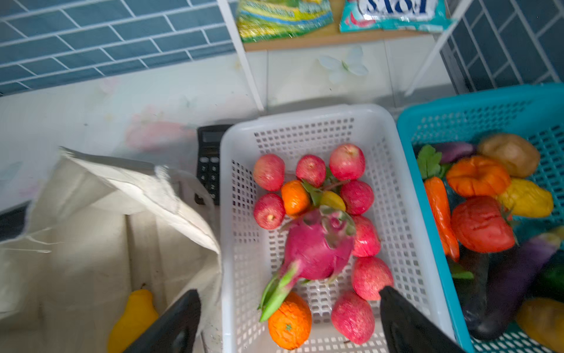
<question>What's the camera's distance to pixel (x=159, y=269)? A rough figure will do. Reply in plain English.</question>
<answer>The camera is 357 mm from pixel (x=159, y=269).</answer>
<question>Where along the depth axis is pixel (x=375, y=287), counting from the camera? A rough figure will do. Reply in plain English.</question>
<answer>Maybe 276 mm.</answer>
<question>Can you see whether pixel (x=172, y=234) or pixel (x=167, y=118) is farther from the camera? Reply in plain English.</question>
<answer>The more distant is pixel (x=167, y=118).</answer>
